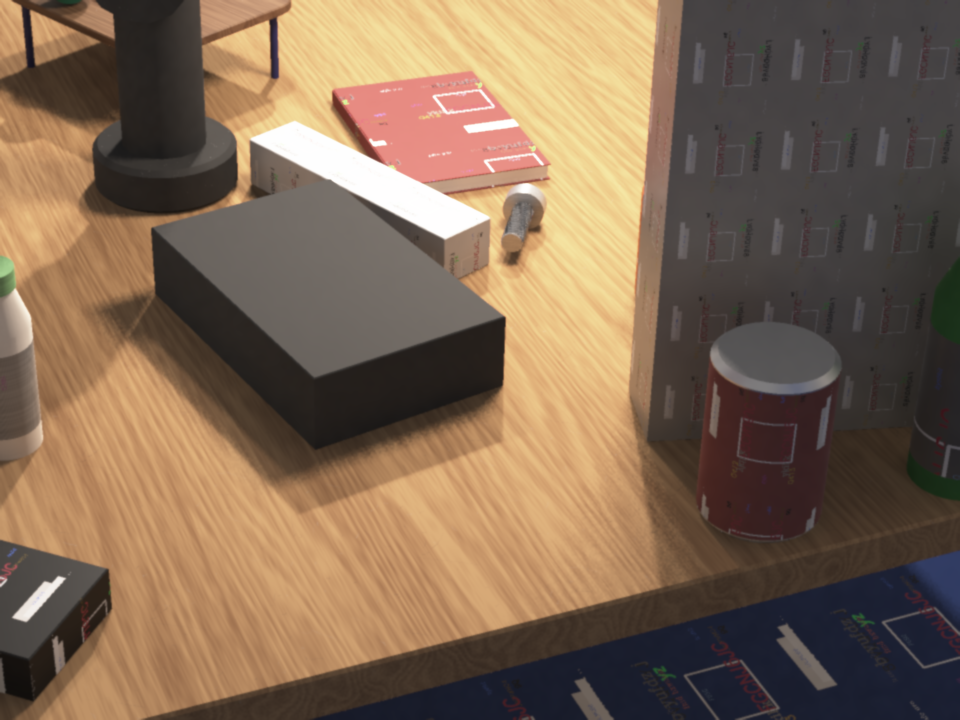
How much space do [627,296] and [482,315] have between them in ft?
0.537

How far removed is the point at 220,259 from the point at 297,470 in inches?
7.10

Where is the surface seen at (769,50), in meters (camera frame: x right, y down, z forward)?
(0.161, -0.172, 1.182)

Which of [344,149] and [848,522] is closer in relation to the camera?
[848,522]

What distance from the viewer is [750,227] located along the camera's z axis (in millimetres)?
1242

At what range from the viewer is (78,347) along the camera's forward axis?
54.76 inches

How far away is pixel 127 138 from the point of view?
154.8 centimetres

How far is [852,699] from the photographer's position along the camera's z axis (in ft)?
6.804

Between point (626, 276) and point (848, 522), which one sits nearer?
point (848, 522)

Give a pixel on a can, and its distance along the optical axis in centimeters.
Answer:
(767, 431), 118.5 centimeters

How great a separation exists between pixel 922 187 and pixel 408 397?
33.7 centimetres

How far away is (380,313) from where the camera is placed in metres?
1.335

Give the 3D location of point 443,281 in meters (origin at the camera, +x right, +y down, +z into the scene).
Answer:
(-0.024, -0.051, 1.371)

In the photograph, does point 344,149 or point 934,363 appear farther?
point 344,149

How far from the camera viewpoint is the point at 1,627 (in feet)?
3.624

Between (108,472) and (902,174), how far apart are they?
502 mm

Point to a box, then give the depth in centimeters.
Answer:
[376, 190], 150.6 centimeters

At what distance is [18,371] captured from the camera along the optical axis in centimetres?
125.4

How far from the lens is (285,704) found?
112.3 cm
